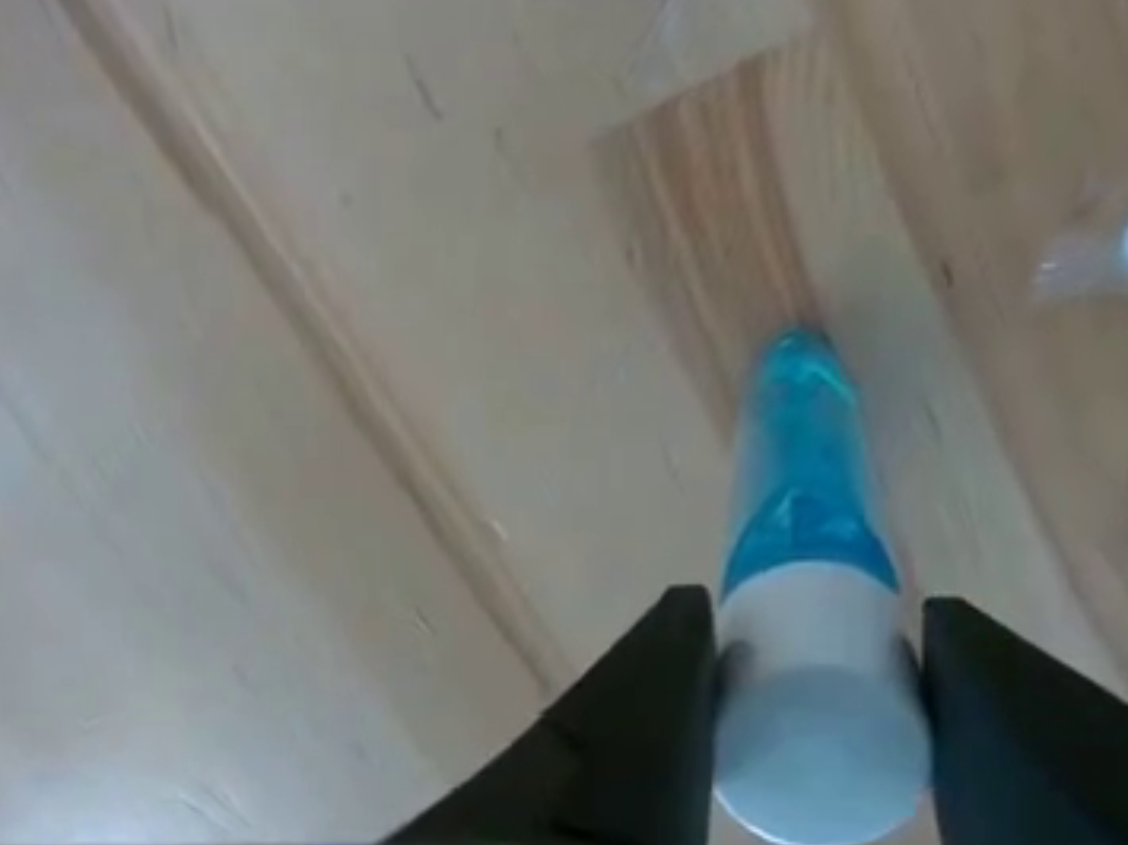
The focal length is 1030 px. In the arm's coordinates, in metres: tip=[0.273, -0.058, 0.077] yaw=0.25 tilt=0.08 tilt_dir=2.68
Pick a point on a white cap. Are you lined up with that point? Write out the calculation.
White cap: pixel (815, 716)
Spot straight below the gripper: (816, 639)
Error right in the picture ~ -0.001 m
Error up in the picture ~ 0.001 m
Picture right, in the arm's axes = (cos(yaw), sin(yaw)) = (cos(0.25), sin(0.25)) = (0.969, 0.247)
Picture up, in the arm's axes = (-sin(yaw), cos(yaw)) = (-0.247, 0.969)
Move = error right * picture right + error up * picture up = -0.001 * (0.969, 0.247) + 0.001 * (-0.247, 0.969) = (-0.001, 0.001) m
New position = tip + move = (0.273, -0.058) + (-0.001, 0.001) = (0.272, -0.057) m
Length of the move = sqrt((-0.001)**2 + 0.001**2) = 0.001 m
Lined up (within 0.02 m)? 0.001 < 0.02, so yes
